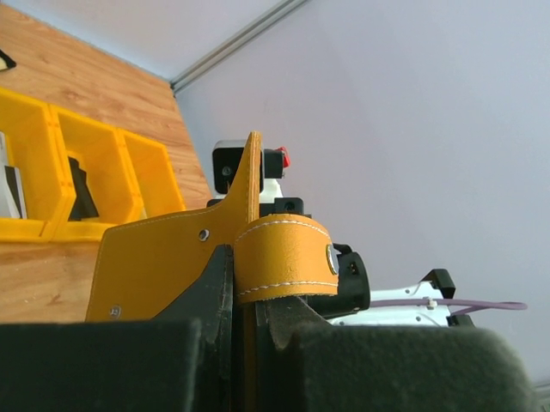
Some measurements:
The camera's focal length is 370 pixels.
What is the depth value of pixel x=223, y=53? 1002 mm.
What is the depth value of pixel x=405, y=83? 861 mm.
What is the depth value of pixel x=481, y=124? 808 mm.
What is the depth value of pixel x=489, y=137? 804 mm.
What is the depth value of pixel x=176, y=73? 1019 mm.
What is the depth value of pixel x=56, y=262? 471 mm.
